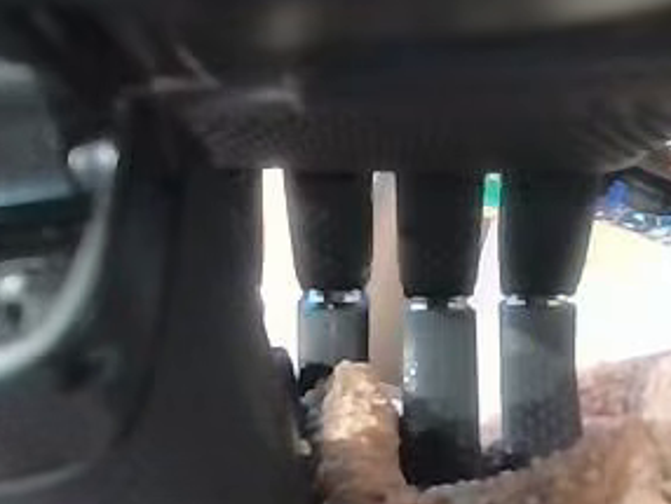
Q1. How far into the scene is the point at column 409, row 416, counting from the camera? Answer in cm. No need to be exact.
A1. About 13 centimetres.

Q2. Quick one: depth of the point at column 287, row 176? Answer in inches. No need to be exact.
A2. Around 5 inches.

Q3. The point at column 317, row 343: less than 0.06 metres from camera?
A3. no

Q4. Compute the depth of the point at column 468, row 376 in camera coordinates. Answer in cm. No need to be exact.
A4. Somewhere near 13 centimetres.

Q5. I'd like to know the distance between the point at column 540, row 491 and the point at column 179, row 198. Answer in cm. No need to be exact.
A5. ~7 centimetres

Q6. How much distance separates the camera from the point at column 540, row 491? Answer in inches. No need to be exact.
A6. Somewhere near 4 inches.

